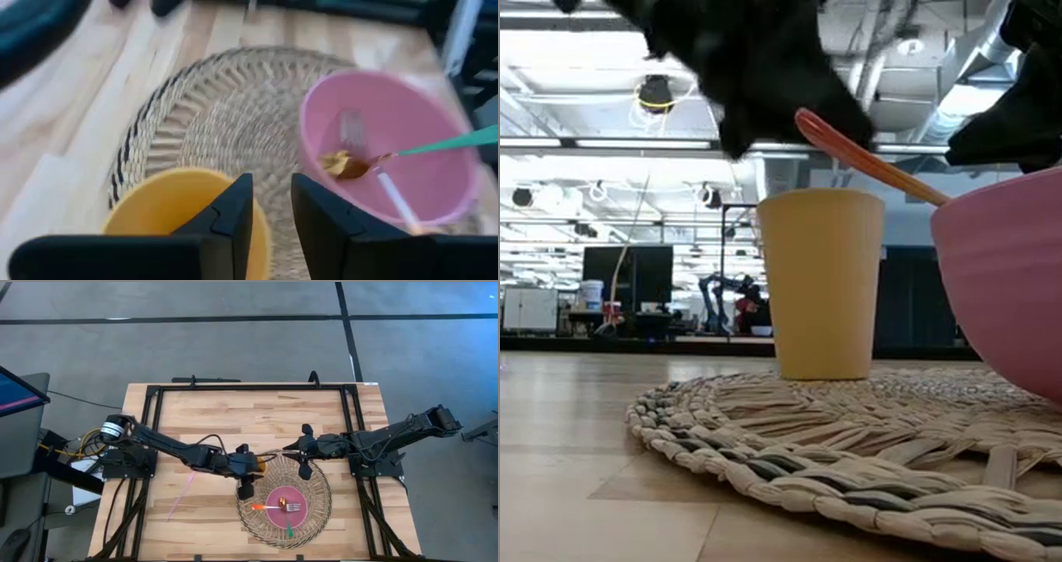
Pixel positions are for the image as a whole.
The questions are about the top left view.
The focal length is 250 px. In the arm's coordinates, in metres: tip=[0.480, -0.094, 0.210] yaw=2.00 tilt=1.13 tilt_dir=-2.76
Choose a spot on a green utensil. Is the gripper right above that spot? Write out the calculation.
Green utensil: pixel (450, 142)
Spot straight below the gripper: (264, 219)
Error right in the picture ≈ 0.173 m
Error up in the picture ≈ 0.092 m
Picture right, in the arm's axes = (cos(yaw), sin(yaw)) = (cos(2.00), sin(2.00)) = (-0.416, 0.909)
Picture up, in the arm's axes = (-sin(yaw), cos(yaw)) = (-0.909, -0.416)
Move = error right × picture right + error up × picture up = 0.173 × (-0.416, 0.909) + 0.092 × (-0.909, -0.416) = (-0.156, 0.119) m
Goal = tip + move = (0.480, -0.094) + (-0.156, 0.119) = (0.324, 0.025) m
Distance to move = √((-0.156)² + 0.119²) = 0.196 m
Lined up (within 0.02 m)? 0.196 ≥ 0.02, so no
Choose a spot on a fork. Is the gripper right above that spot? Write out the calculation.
Fork: pixel (354, 127)
Spot straight below the gripper: (264, 219)
Error right in the picture ≈ 0.114 m
Error up in the picture ≈ 0.145 m
Picture right, in the arm's axes = (cos(yaw), sin(yaw)) = (cos(2.00), sin(2.00)) = (-0.416, 0.909)
Picture up, in the arm's axes = (-sin(yaw), cos(yaw)) = (-0.909, -0.416)
Move = error right × picture right + error up × picture up = 0.114 × (-0.416, 0.909) + 0.145 × (-0.909, -0.416) = (-0.179, 0.043) m
Goal = tip + move = (0.480, -0.094) + (-0.179, 0.043) = (0.301, -0.051) m
Distance to move = √((-0.179)² + 0.043²) = 0.184 m
Lined up (within 0.02 m)? 0.184 ≥ 0.02, so no
